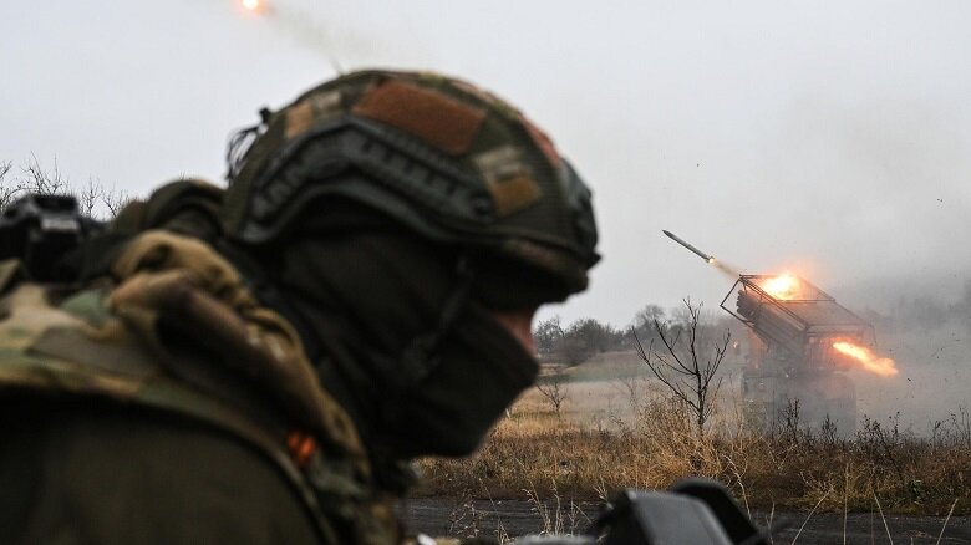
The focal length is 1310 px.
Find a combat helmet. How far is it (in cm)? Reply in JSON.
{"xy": [417, 172], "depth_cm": 100.8}
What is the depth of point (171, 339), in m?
0.975
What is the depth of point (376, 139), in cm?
101.2
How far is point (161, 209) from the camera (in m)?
1.026
